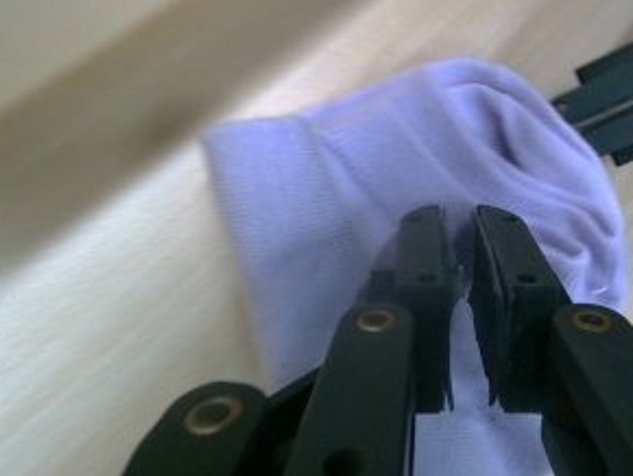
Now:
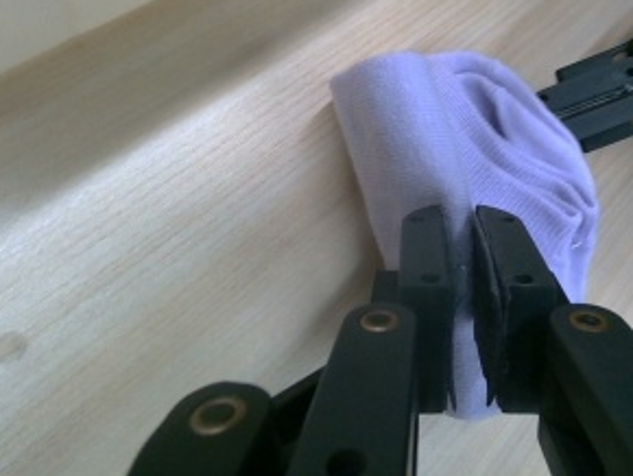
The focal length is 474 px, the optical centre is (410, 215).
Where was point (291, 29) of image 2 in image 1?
[251, 68]
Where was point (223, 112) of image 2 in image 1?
[177, 177]
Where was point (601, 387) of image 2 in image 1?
on the gripper
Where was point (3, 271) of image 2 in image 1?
out of view
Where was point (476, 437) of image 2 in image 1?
out of view
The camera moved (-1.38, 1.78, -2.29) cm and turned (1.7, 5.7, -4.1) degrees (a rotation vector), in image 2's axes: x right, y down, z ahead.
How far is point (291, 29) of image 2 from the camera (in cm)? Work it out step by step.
Same point in image 1: (251, 68)
Lens distortion: small
Corrected for the turn = (251, 68) rotated by (-1.7, -5.7, 4.1) degrees = (209, 65)
Disparity in x = 209 - 291 = -82 px
Pixels from centre = 209 - 410 = -201 px
Depth = (focal length * move right - pixels from centre * move ahead) / disparity = (474 * (-1.38) - (-201) * (-2.29)) / (-82) = (-654.12 - 460.29) / (-82) = -1114.41 / (-82) = 13.6 cm
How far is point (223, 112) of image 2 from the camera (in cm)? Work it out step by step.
Same point in image 1: (177, 177)
Lens distortion: small
Corrected for the turn = (177, 177) rotated by (-1.7, -5.7, 4.1) degrees = (119, 170)
Disparity in x = 119 - 223 = -104 px
Pixels from centre = 119 - 410 = -291 px
Depth = (focal length * move right - pixels from centre * move ahead) / disparity = (474 * (-1.38) - (-291) * (-2.29)) / (-104) = (-654.12 - 666.39) / (-104) = -1320.51 / (-104) = 12.7 cm
